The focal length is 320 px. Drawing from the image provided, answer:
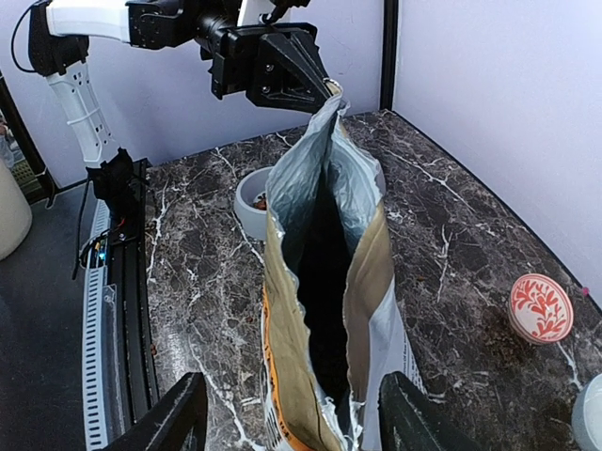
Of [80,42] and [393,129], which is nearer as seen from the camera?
[80,42]

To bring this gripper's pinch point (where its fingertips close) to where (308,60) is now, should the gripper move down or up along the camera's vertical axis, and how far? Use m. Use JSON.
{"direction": "up", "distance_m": 0.181}

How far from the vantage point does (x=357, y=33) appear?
0.761 meters

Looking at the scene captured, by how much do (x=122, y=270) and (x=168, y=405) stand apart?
0.538 metres

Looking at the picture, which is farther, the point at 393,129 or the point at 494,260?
the point at 393,129

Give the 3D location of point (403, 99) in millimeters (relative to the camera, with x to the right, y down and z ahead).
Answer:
(323, -370, 851)

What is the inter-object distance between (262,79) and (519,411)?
1.633ft

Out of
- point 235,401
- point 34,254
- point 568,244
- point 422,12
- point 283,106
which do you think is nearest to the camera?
point 283,106

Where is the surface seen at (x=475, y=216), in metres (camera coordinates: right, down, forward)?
(0.359, -0.019, 0.562)

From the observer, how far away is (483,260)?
0.488 metres

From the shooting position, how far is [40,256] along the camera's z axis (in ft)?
1.849

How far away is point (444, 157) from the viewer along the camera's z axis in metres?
0.702

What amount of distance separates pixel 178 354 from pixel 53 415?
0.777 ft

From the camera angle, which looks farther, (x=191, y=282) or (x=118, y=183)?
(x=118, y=183)

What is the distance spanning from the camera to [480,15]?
1.580 ft

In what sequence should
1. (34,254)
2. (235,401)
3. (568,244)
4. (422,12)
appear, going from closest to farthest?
1. (235,401)
2. (568,244)
3. (34,254)
4. (422,12)

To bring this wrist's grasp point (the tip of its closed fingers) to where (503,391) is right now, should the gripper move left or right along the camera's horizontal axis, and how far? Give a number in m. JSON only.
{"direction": "right", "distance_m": 0.286}

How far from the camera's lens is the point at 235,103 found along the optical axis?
31.18 inches

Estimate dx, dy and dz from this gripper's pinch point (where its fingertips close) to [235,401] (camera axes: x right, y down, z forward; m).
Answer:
(-0.073, 0.172, 0.274)

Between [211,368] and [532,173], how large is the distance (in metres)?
0.666

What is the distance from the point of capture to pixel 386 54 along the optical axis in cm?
81.3

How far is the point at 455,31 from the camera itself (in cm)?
56.6

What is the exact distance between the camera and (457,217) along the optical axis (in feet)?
1.851

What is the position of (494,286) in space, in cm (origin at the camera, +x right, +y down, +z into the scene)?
(33.1, 9.8, 45.1)

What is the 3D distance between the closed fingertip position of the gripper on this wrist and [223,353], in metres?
0.359

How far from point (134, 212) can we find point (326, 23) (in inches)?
25.85

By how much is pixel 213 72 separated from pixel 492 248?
0.527 metres
